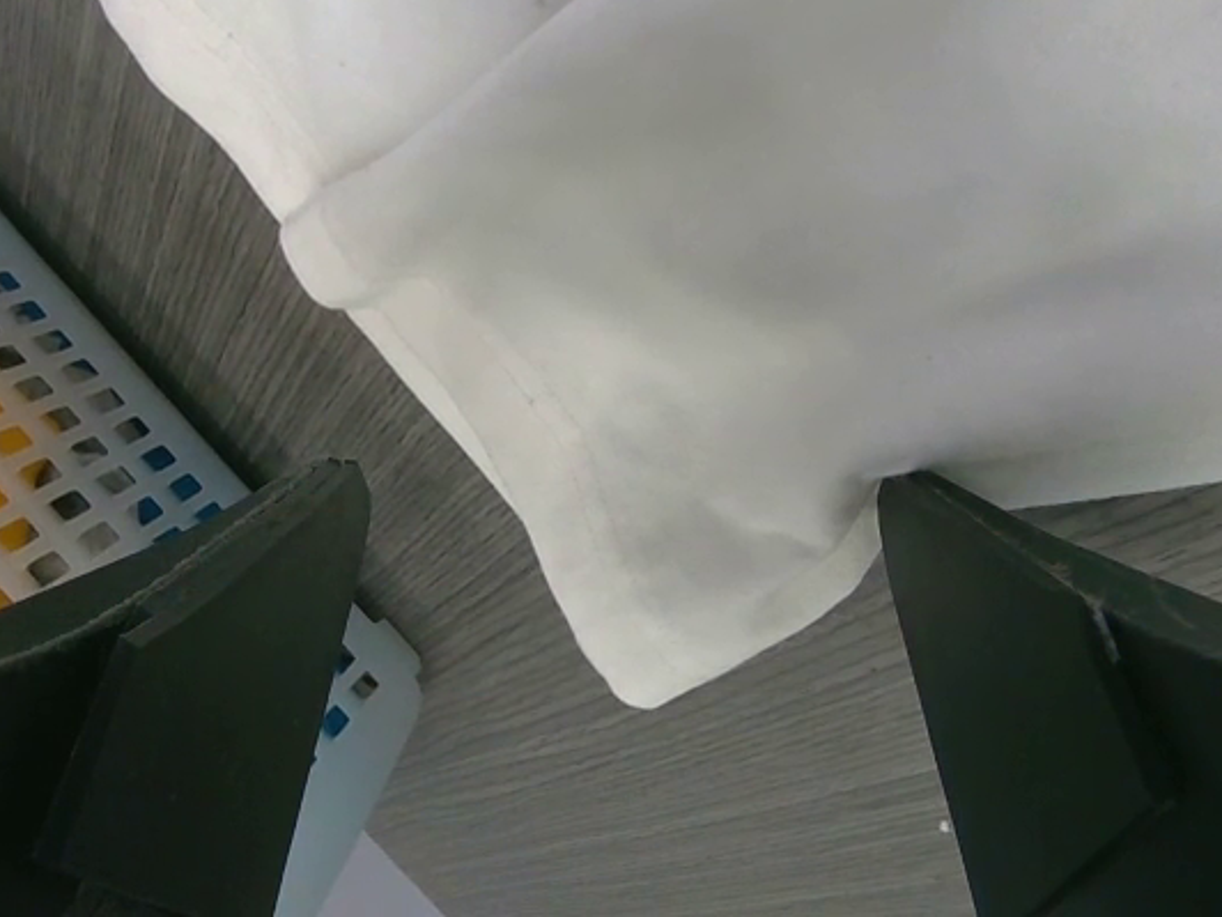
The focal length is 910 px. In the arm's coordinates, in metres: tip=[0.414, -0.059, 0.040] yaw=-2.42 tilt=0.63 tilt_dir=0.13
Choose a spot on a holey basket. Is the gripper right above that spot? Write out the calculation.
Holey basket: at (51, 463)
Spot straight below the gripper: (671, 431)
Gap right in the image ≈ -0.151 m
Gap up in the image ≈ -0.042 m
Image right, in the arm's axes = (cos(yaw), sin(yaw)) = (cos(-2.42), sin(-2.42)) = (-0.751, -0.661)
Image up, in the arm's axes = (-sin(yaw), cos(yaw)) = (0.661, -0.751)
Move = gap right × image right + gap up × image up = -0.151 × (-0.751, -0.661) + (-0.042) × (0.661, -0.751) = (0.086, 0.131) m
Target = tip + move = (0.414, -0.059) + (0.086, 0.131) = (0.500, 0.072) m
Distance to move = √(0.086² + 0.131²) = 0.157 m
Lined up (within 0.02 m)? 0.157 ≥ 0.02, so no
